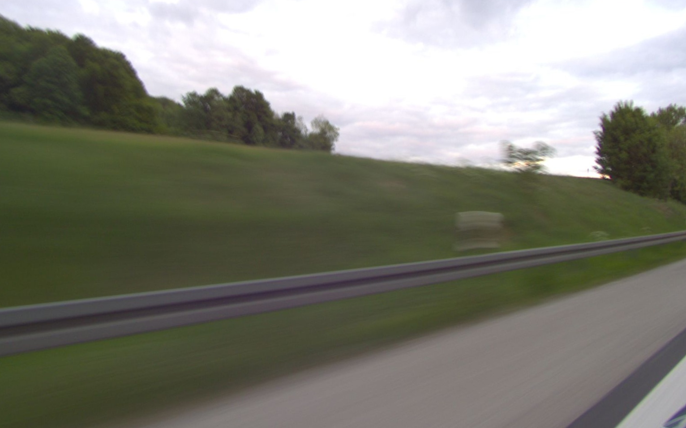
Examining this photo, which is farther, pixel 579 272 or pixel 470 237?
pixel 470 237

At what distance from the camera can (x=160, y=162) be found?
900 centimetres

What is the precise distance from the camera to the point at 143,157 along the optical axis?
9.25m

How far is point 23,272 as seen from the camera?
17.5 feet

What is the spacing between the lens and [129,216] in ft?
22.4

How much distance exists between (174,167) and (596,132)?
144 feet

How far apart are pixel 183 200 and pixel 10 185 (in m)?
2.67

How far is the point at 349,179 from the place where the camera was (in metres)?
13.0

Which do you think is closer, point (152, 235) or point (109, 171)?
point (152, 235)

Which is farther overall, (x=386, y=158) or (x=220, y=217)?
(x=386, y=158)

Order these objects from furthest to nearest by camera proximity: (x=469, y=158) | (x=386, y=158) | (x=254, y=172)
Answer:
(x=469, y=158), (x=386, y=158), (x=254, y=172)

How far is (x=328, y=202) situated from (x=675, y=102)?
7689 cm

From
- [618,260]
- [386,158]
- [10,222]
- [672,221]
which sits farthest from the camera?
[672,221]

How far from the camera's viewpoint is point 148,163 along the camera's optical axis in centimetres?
898

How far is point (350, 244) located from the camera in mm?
9417

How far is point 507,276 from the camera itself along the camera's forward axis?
27.0 ft

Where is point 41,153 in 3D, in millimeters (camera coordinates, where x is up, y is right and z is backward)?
(1009, -5194, -7361)

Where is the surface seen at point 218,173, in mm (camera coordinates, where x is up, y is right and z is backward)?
(874, -2797, -9826)

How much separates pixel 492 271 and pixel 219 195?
17.4ft

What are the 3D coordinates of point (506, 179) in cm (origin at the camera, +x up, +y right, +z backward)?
(153, 752, -2105)

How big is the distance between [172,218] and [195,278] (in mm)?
1289

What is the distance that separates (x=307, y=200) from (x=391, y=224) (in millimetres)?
2219

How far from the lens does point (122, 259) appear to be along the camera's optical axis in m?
6.29
